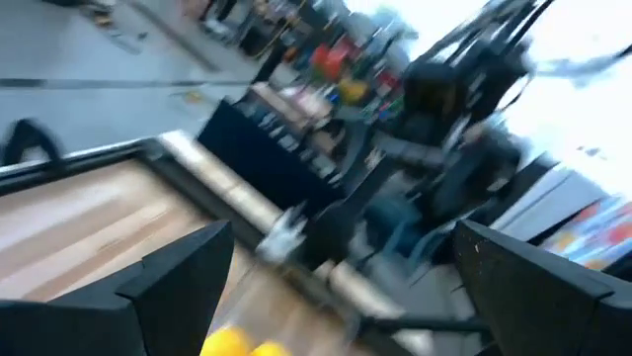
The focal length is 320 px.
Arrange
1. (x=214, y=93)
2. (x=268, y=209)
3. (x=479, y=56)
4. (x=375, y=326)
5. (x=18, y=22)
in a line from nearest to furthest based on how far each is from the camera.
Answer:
1. (x=479, y=56)
2. (x=375, y=326)
3. (x=268, y=209)
4. (x=18, y=22)
5. (x=214, y=93)

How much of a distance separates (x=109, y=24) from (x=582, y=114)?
4.996m

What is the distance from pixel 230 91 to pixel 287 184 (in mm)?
2722

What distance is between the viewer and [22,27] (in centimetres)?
222.3

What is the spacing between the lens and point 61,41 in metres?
2.397

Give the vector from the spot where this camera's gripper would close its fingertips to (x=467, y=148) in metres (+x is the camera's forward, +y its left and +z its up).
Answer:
(0.164, -0.118, 0.046)

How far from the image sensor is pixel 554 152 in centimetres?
351.9

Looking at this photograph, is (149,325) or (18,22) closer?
(149,325)

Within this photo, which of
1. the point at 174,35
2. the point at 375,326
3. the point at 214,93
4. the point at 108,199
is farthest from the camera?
the point at 174,35

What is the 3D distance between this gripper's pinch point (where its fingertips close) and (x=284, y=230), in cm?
56.9

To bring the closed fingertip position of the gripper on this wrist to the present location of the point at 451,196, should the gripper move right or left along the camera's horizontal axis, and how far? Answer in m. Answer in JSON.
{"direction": "right", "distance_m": 0.109}

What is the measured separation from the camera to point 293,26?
5.089 meters

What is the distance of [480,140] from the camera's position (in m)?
0.269

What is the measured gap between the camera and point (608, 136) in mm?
3169

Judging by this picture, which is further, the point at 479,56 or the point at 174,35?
the point at 174,35

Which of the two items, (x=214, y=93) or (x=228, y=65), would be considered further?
(x=228, y=65)

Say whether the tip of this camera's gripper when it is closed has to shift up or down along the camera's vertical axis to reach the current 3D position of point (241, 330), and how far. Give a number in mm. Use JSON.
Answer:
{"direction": "down", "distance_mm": 191}

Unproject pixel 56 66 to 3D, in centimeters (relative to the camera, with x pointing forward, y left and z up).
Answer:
(212.3, 175.5, 76.4)

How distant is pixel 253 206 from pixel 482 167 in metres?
0.513

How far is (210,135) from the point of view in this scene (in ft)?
5.433

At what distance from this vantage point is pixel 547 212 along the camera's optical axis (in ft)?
9.861

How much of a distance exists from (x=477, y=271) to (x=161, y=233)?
49.3 centimetres

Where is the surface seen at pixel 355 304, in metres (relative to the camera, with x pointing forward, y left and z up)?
(0.635, -0.075, -0.245)

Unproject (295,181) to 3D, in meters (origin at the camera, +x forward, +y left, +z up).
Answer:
(1.533, 0.107, -0.004)

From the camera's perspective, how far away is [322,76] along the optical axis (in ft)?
6.219

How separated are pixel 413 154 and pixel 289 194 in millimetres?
1273

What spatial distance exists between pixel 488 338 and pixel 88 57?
10.100 ft
